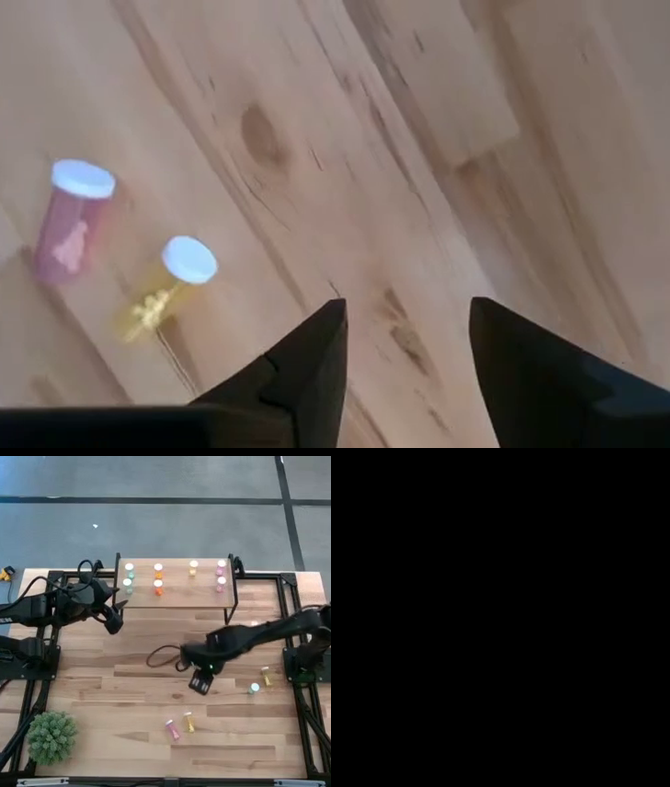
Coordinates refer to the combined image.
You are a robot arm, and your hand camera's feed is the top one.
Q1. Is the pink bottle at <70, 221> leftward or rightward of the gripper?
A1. Left.

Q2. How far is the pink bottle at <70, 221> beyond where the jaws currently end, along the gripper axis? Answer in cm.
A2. 12.1 cm.

